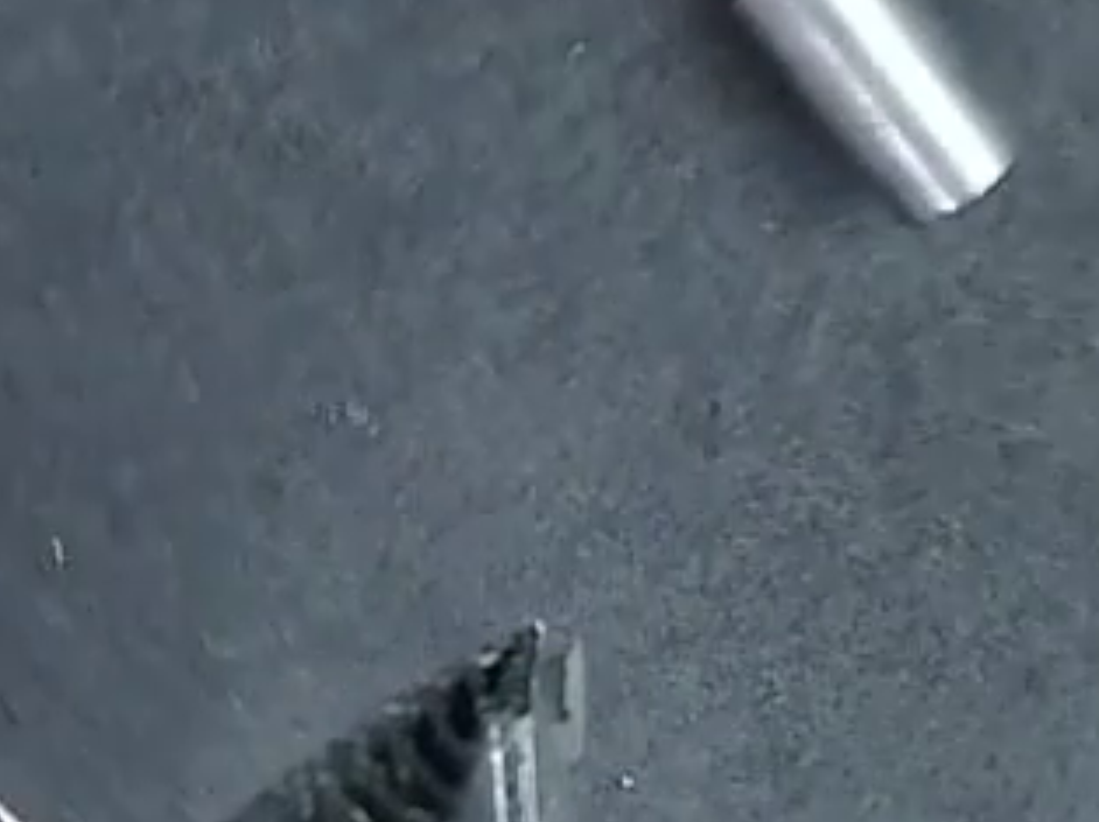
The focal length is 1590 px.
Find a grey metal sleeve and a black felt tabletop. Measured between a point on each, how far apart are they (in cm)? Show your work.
Grey metal sleeve: pixel (876, 71), depth ≈ 19.3 cm
Black felt tabletop: pixel (57, 145), depth ≈ 20.1 cm
Difference in the image plane ≈ 10.2 cm
Depth difference = 20.1 − 19.3 = 0.8 cm
Straight-line distance = √(difference in the image plane² + depth difference²) = √(10.2² + 0.8²) = 10.2 cm
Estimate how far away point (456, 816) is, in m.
0.114
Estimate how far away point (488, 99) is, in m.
0.200
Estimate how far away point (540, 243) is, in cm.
20.8
